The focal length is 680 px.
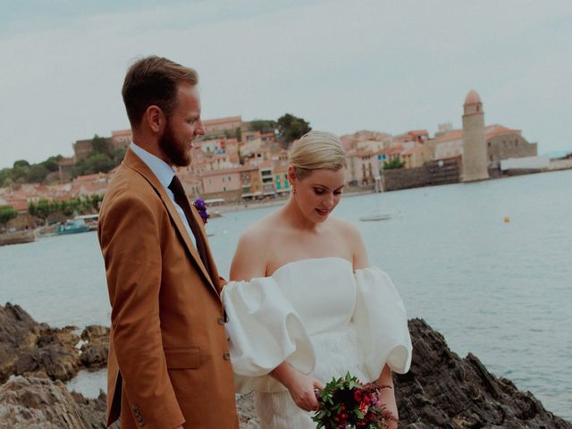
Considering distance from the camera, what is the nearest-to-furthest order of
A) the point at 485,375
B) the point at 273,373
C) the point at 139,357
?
the point at 139,357, the point at 273,373, the point at 485,375

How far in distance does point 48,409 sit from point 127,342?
2.23 m

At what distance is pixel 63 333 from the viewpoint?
13.7 m

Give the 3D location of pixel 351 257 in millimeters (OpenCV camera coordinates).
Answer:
(208, 137, 2154)

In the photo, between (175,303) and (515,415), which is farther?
(515,415)

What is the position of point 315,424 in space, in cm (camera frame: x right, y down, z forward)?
(9, 63, 202)

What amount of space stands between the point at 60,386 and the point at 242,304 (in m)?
2.83

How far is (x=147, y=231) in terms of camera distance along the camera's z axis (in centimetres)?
167

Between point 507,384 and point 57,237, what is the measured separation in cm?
7774

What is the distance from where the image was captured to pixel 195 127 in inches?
71.7

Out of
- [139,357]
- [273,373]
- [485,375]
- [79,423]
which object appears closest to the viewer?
[139,357]

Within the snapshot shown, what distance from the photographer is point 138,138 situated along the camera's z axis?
1.84 metres

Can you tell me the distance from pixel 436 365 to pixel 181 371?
313cm

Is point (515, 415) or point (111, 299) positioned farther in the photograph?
point (515, 415)

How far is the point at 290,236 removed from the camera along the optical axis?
208 cm

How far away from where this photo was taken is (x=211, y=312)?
1811 mm

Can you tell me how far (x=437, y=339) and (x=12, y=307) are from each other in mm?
11378

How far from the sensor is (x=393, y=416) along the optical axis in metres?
1.96

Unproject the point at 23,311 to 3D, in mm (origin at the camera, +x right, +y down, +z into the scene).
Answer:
(-5416, 2002, 14039)

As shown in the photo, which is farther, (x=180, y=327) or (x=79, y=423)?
(x=79, y=423)

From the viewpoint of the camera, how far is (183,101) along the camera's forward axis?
178 centimetres

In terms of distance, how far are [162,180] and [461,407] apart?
10.3 feet

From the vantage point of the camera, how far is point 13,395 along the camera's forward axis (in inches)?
141
